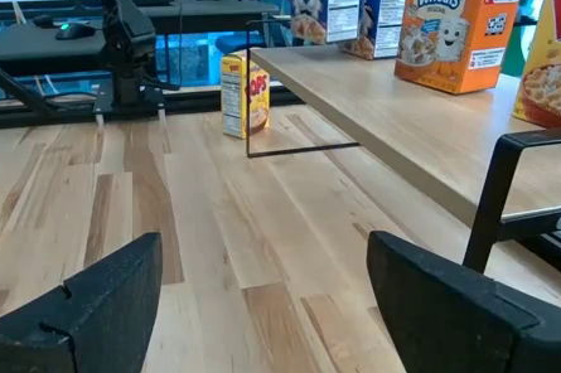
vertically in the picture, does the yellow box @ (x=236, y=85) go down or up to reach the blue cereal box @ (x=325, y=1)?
Up.
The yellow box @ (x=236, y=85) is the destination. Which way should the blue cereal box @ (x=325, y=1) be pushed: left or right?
Left.
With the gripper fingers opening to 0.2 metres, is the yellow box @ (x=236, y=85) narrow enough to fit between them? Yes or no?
Yes.
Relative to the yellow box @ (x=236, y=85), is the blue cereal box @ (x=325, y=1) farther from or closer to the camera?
Closer.
